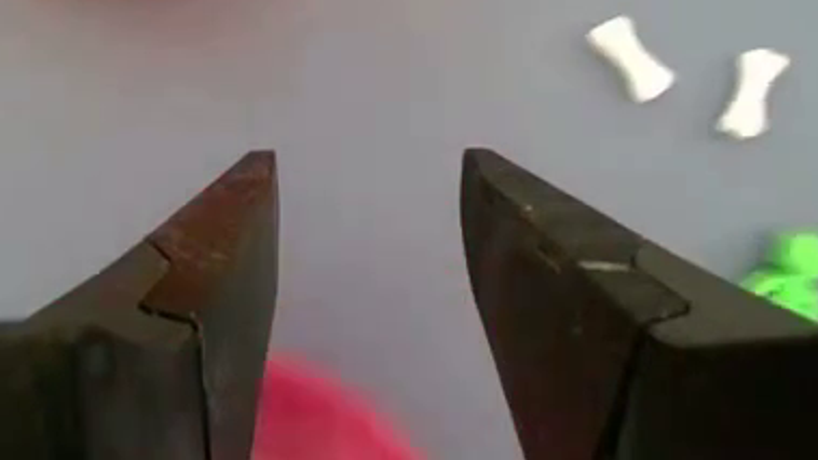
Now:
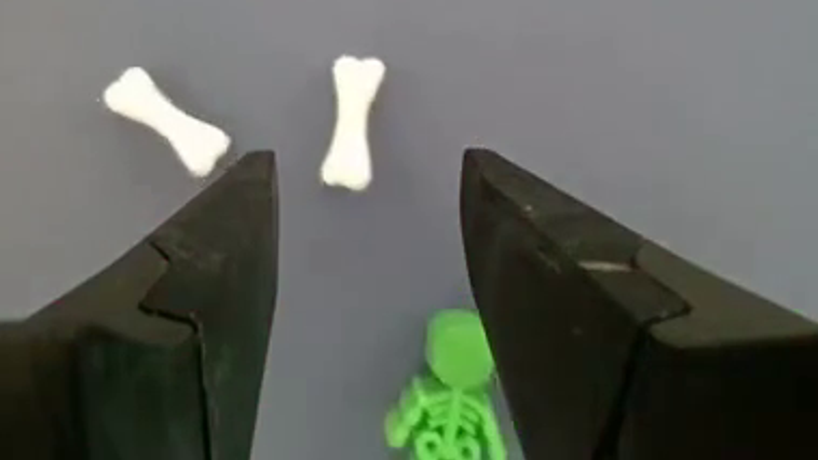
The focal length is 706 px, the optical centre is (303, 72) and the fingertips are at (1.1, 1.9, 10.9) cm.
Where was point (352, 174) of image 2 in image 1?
[748, 127]
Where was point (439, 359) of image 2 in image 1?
[790, 256]
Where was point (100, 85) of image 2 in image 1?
[590, 25]
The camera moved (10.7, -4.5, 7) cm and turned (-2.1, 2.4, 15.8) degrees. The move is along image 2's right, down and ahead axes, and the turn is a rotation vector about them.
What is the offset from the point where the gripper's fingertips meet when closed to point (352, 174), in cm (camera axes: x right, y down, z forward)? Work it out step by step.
Same point in image 1: (748, 127)
Lens distortion: small
Corrected for the turn = (748, 127) rotated by (2.1, -2.4, -15.8) degrees = (703, -16)
Parallax in x = 703 − 352 = 351 px
Pixels from centre = 703 − 303 = 400 px
Depth = (focal length × move right − pixels from centre × move ahead) / parallax = (706 × 10.7 − 400 × 7) / 351 = (7554.2 − 2800) / 351 = 4754.2 / 351 = 13.5 cm
Right of the camera = (x − centre x) × depth / focal length = (352 − 303) × 13.5 / 706 = 0.9 cm
Down from the camera = (y − centre y) × depth / focal length = (174 − 72) × 13.5 / 706 = 2.0 cm
From the fingertips = (right, down, depth) − fingertips = (0.9, 2.0, 13.5) − (1.1, 1.9, 10.9) = (-0.2, 0.1, 2.6) cm
Between the fingers? no
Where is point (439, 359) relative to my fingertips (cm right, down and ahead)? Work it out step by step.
Same point in image 1: (790, 256)
Lens distortion: small
Corrected for the turn = (790, 256) rotated by (2.1, -2.4, -15.8) degrees = (772, 94)
Parallax in x = 772 − 439 = 333 px
Pixels from centre = 772 − 303 = 469 px
Depth = (focal length × move right − pixels from centre × move ahead) / parallax = (706 × 10.7 − 469 × 7) / 333 = (7554.2 − 3283) / 333 = 4271.2 / 333 = 12.8 cm
Right of the camera = (x − centre x) × depth / focal length = (439 − 303) × 12.8 / 706 = 2.5 cm
Down from the camera = (y − centre y) × depth / focal length = (359 − 72) × 12.8 / 706 = 5.2 cm
From the fingertips = (right, down, depth) − fingertips = (2.5, 5.2, 12.8) − (1.1, 1.9, 10.9) = (1.4, 3.3, 1.9) cm
Between the fingers? no
